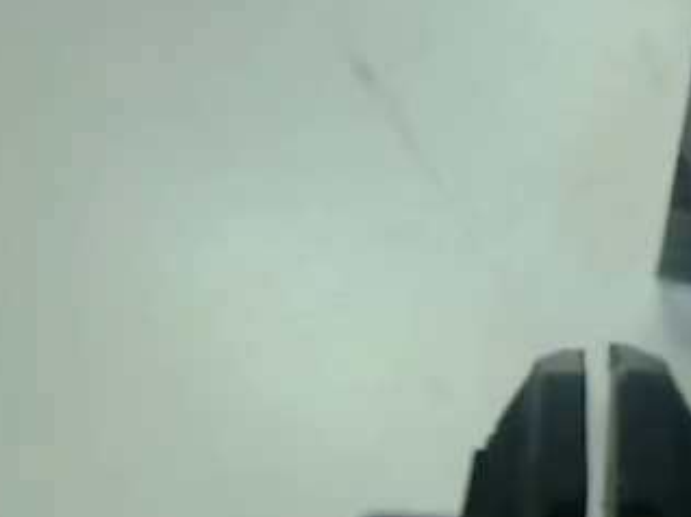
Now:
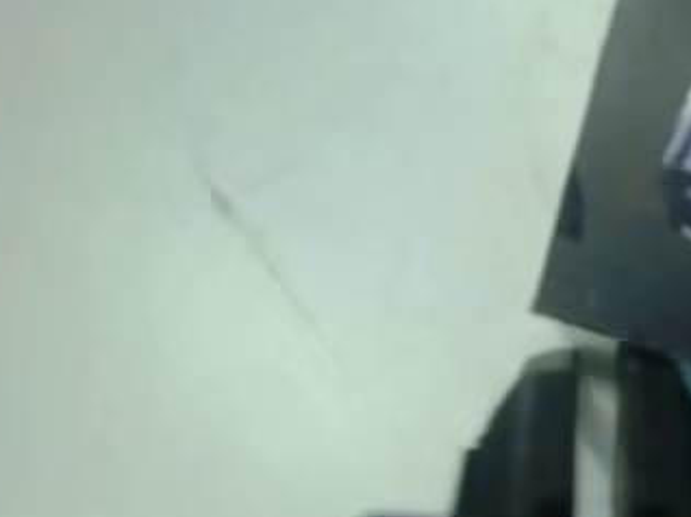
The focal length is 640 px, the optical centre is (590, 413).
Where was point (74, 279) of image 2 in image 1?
[219, 139]
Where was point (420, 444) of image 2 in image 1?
[523, 296]
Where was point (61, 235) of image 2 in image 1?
[210, 100]
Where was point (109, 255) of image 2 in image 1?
[253, 118]
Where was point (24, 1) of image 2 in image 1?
out of view
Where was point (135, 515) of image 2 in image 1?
[257, 356]
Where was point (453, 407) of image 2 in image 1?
[556, 262]
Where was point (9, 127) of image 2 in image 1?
[168, 0]
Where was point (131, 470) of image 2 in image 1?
[257, 314]
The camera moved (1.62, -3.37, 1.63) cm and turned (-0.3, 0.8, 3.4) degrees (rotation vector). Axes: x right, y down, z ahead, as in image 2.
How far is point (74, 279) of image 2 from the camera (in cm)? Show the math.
In image 1: (219, 139)
Lens distortion: small
Corrected for the turn = (219, 139) rotated by (0.3, -0.8, -3.4) degrees = (190, 156)
Shift in y = 156 - 279 = -123 px
Pixels from centre = 156 - 413 = -257 px
Depth = (focal length × move down - pixels from centre × move ahead) / shift = (640 × (-3.37) - (-257) × 1.63) / (-123) = (-2156.8 - (-418.91)) / (-123) = -1737.89 / (-123) = 14.1 cm
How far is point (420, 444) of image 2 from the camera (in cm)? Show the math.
In image 1: (523, 296)
Lens distortion: small
Corrected for the turn = (523, 296) rotated by (0.3, -0.8, -3.4) degrees = (507, 297)
Shift in y = 297 - 444 = -147 px
Pixels from centre = 297 - 413 = -116 px
Depth = (focal length × move down - pixels from centre × move ahead) / shift = (640 × (-3.37) - (-116) × 1.63) / (-147) = (-2156.8 - (-189.08)) / (-147) = -1967.72 / (-147) = 13.4 cm
